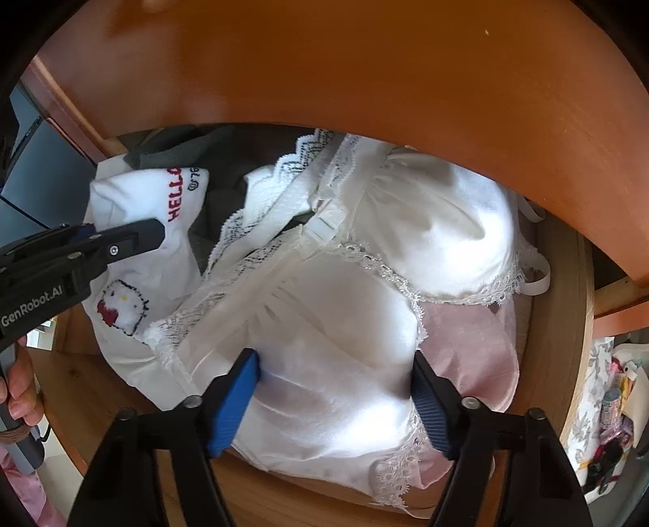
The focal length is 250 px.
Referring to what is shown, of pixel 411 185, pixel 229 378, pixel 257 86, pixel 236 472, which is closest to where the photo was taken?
pixel 257 86

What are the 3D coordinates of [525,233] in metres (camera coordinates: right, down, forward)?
(0.171, -0.045, 0.163)

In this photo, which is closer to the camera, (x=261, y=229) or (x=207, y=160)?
(x=261, y=229)

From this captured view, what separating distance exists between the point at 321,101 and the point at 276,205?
6.3cm

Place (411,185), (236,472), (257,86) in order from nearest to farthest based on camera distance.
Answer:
(257,86) → (411,185) → (236,472)

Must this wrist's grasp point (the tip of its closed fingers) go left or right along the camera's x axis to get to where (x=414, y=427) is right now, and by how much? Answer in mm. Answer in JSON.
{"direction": "right", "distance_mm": 42}

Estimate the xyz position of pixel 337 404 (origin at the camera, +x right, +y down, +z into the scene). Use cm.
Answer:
(0.4, 4.8, 9.3)

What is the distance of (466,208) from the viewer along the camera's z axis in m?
0.102

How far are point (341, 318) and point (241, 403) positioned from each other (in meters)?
0.054

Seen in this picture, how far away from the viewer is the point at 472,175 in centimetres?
10.3

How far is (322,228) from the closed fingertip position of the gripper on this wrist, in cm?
6.7

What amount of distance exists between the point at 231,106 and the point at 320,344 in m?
0.104

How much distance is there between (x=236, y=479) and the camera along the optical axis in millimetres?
129

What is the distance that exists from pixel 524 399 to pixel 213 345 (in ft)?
0.657

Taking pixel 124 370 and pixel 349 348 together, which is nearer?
pixel 349 348

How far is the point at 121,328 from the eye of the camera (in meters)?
0.125

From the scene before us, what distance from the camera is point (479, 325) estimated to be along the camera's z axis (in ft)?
0.402

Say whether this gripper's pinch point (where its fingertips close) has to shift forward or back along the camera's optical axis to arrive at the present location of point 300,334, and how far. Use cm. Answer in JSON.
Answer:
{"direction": "back", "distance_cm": 2.6}

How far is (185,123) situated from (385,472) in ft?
0.734

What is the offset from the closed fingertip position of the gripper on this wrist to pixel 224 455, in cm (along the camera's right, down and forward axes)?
(-7.5, 8.5, 0.6)

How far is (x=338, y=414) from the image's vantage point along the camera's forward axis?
0.305ft

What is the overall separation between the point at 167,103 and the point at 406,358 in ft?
0.529

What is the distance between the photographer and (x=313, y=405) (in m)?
0.097

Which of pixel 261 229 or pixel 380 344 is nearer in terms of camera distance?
pixel 380 344

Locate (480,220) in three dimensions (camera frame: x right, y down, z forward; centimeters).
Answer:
(7.4, -3.2, 10.2)

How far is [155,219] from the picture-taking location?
0.117 meters

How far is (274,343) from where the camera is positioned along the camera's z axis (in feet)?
0.348
